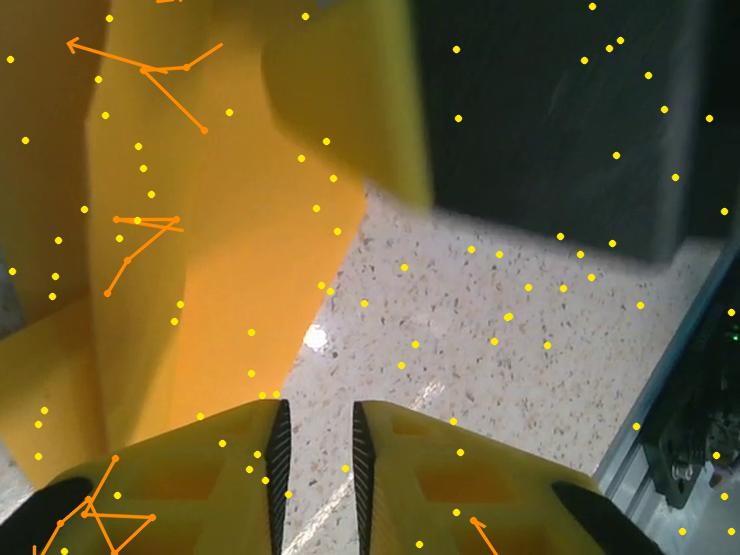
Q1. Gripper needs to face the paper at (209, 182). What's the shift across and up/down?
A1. Translate 30 mm to the left and 22 mm up.

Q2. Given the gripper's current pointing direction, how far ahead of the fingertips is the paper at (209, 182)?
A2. About 62 mm along the axis.

